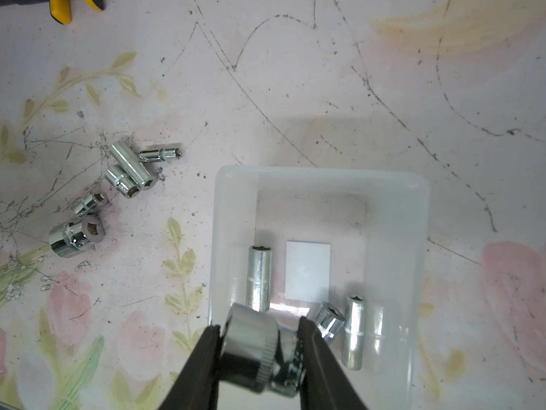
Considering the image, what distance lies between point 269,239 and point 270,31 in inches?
6.48

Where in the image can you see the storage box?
(323, 175)

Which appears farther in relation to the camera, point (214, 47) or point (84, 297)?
point (84, 297)

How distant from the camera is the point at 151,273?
222mm

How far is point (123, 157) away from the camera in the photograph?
0.206 metres

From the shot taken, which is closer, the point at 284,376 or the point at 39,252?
the point at 284,376

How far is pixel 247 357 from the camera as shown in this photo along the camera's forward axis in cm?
7.9

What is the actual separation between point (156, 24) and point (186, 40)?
0.118 feet

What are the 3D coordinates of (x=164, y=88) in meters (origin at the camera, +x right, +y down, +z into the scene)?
(-0.104, -0.103, 0.213)

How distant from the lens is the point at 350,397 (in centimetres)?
6.2

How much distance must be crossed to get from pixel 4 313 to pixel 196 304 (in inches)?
9.71

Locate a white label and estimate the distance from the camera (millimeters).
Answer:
(307,270), 198 millimeters

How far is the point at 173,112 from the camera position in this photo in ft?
0.699

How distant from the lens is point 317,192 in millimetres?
195

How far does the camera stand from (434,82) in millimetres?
182

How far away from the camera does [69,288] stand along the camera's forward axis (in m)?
0.237

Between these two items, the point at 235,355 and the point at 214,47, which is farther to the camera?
the point at 214,47

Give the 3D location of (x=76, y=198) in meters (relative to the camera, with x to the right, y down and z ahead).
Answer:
(-0.209, -0.007, 0.232)

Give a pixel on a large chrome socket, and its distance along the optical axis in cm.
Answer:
(259, 350), 8.0 cm

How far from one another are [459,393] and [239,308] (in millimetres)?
203
